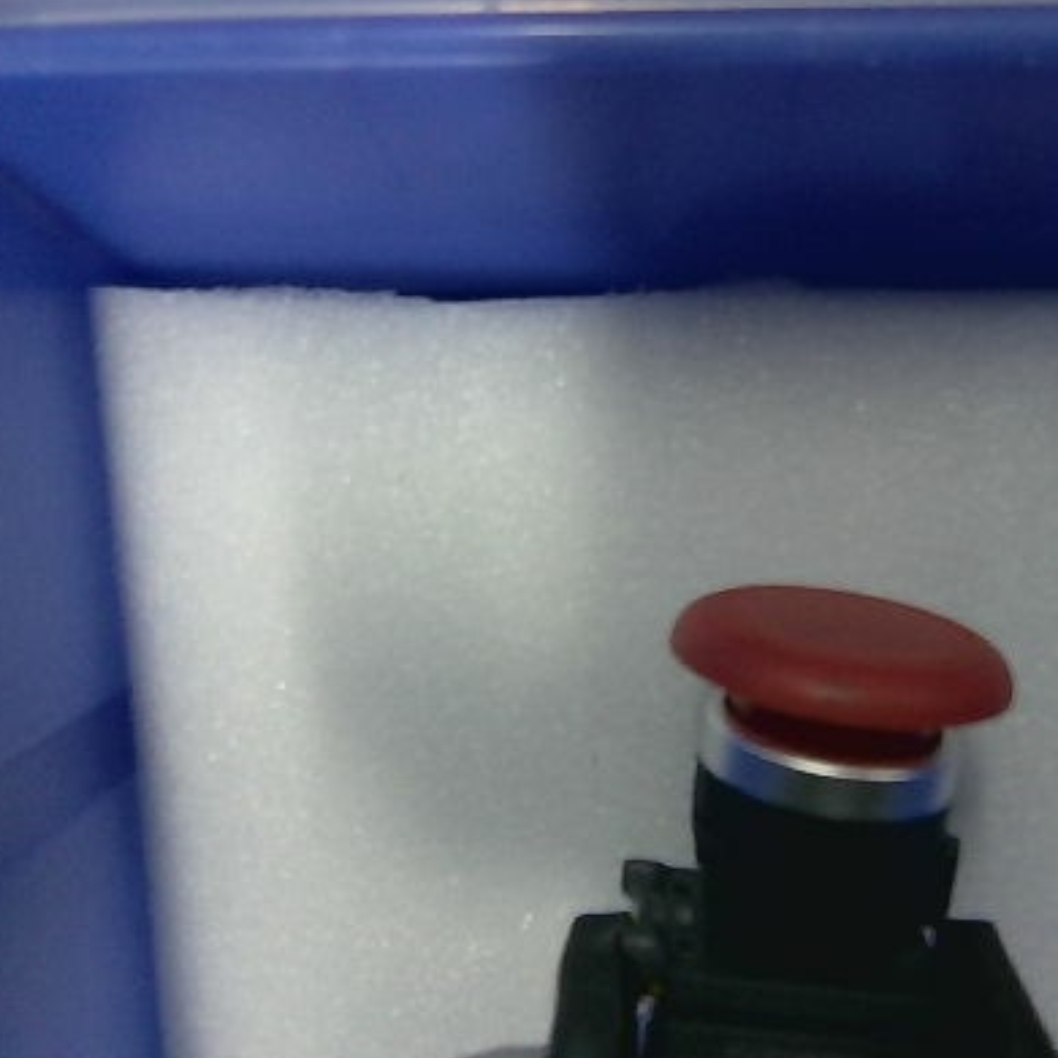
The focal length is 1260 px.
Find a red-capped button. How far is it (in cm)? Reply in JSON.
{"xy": [834, 657], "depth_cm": 13.4}
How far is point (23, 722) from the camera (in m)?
0.145
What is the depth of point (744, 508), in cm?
16.6
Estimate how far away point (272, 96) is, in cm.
12.6
